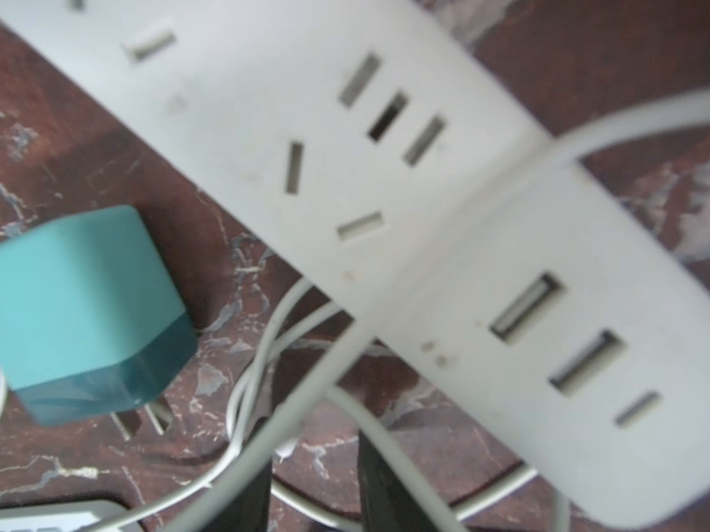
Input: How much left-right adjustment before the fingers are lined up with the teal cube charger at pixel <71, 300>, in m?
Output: Left by 0.054m.
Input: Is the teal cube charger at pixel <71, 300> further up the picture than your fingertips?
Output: Yes.
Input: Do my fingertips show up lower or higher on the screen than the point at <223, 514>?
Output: Higher.
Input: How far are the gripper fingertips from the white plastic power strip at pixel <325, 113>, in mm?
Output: ~87mm.
